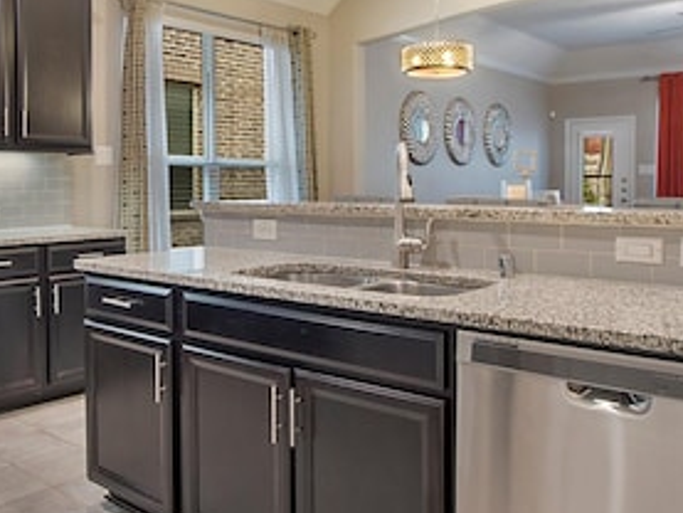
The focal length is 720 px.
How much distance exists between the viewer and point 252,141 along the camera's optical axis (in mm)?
5743

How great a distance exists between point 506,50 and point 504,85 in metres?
0.57

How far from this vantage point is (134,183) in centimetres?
461

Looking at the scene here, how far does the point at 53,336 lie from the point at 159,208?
129 centimetres

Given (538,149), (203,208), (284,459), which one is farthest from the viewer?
(538,149)

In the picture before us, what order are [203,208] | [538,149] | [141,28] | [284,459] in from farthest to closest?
[538,149], [141,28], [203,208], [284,459]

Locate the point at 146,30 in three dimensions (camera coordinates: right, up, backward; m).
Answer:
(-1.33, 1.53, -4.65)

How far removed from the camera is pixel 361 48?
6.44 metres

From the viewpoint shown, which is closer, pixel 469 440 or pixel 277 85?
pixel 469 440

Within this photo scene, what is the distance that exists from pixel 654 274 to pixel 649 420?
73 centimetres

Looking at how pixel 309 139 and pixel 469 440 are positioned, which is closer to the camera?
pixel 469 440

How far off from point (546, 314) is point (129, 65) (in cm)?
368

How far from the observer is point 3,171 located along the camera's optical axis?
4038 millimetres

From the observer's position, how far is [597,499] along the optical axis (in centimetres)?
161

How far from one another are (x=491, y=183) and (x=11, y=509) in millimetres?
7597

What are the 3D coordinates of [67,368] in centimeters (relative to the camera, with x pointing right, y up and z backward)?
(-150, -60, -386)

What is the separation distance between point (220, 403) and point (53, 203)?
2.65 metres

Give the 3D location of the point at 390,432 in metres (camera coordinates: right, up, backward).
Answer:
(0.11, -0.43, -1.88)

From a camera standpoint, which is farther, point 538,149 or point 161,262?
point 538,149

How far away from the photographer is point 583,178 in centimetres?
1082

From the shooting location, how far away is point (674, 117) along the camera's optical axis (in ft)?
31.8

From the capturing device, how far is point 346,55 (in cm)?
646

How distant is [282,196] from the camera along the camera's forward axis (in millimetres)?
5987
